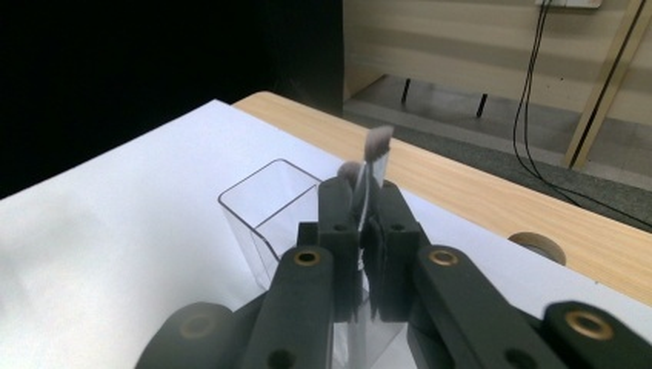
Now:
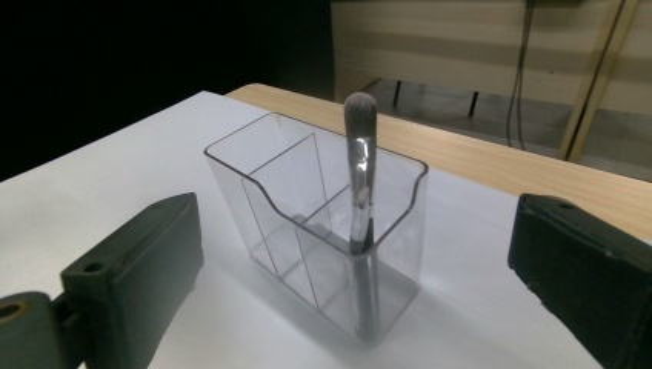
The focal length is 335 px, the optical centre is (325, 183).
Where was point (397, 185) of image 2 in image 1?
hidden
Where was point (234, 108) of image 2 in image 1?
[242, 121]
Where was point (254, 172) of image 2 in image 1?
[262, 225]
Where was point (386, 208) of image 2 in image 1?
hidden
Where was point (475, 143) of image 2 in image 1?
[472, 173]
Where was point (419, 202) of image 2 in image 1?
hidden
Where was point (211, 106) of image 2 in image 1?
[219, 118]
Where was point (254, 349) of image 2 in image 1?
out of view
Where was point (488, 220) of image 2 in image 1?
[474, 260]
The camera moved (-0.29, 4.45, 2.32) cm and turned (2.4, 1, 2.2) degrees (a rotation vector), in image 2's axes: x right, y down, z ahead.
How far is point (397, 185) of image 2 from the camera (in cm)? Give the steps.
Same point in image 1: hidden, so can't triangulate
Estimated depth ≈ 18.0 cm
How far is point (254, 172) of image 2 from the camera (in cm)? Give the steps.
Same point in image 1: (262, 225)
Lens distortion: small
Corrected for the turn = (262, 225) rotated by (-2.4, -1, -2.2) degrees = (257, 242)
Disparity in y = 242 − 172 = 70 px
Pixels from centre = 242 − 183 = 59 px
Depth = (focal length × move down − pixels from centre × move ahead) ÷ disparity = (335 × 4.45 − 59 × 2.32) ÷ 70 = (1490.75 − 136.88) ÷ 70 = 1353.87 ÷ 70 = 19.3 cm
